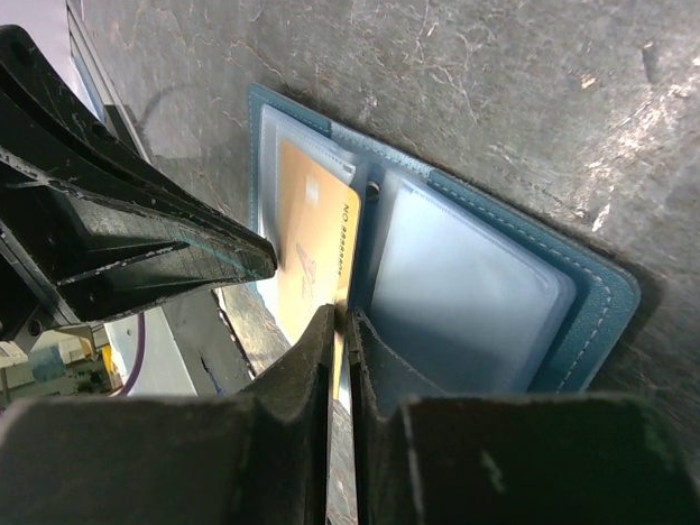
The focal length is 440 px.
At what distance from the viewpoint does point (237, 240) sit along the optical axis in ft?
0.566

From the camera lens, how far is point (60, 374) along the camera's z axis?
4.772 m

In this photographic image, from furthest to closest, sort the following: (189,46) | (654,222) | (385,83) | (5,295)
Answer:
(189,46) → (5,295) → (385,83) → (654,222)

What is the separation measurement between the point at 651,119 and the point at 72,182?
15.7 centimetres

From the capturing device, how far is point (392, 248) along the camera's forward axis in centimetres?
13.0

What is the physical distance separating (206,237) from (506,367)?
0.382 ft

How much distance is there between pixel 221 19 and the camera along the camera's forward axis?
8.12 inches

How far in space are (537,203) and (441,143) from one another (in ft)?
0.104

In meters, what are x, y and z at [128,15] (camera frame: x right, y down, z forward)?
(-0.168, -0.187, 0.328)

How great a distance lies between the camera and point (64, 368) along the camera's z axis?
486.5 cm

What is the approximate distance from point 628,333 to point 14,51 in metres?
0.194

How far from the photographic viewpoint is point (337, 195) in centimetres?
13.5

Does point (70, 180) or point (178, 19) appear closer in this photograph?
point (70, 180)

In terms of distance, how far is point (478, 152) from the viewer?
109 mm

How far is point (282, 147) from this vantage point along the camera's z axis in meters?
0.163

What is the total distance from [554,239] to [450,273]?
27 mm

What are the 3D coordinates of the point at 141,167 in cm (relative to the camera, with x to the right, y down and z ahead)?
(-7.9, -3.6, 16.6)

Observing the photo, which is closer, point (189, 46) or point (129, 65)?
point (189, 46)

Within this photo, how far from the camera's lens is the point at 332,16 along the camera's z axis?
14.3 centimetres

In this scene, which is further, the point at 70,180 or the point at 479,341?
the point at 70,180

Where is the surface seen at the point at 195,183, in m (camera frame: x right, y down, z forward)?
(-0.098, -0.050, 0.278)

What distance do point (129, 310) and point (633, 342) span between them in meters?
0.173

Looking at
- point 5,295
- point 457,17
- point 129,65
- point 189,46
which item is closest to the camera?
point 457,17
